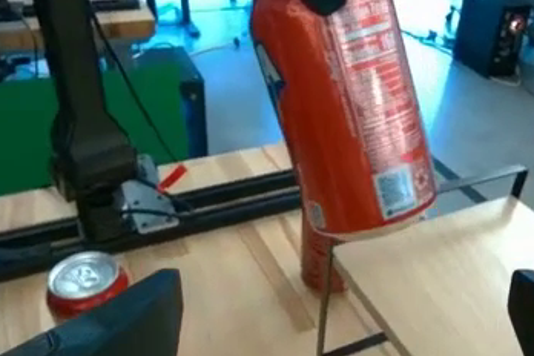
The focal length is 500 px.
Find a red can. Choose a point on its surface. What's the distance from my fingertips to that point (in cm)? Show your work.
Where the fingertips would meet: at (360, 297), depth ≈ 10.9 cm
Red can: at (333, 59), depth ≈ 20.0 cm
Ahead = object depth - fingertip depth = 20.0 - 10.9 = 9.1 cm
Right of the fingertips ≈ -0.2 cm
Down from the fingertips ≈ -8.0 cm
Straight-line distance = √(ahead² + right² + down²) = √(9.1² + (-0.2)² + (-8.0)²) = 12.1 cm
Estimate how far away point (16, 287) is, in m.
0.56
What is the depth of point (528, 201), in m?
2.25
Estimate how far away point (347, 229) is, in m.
0.22
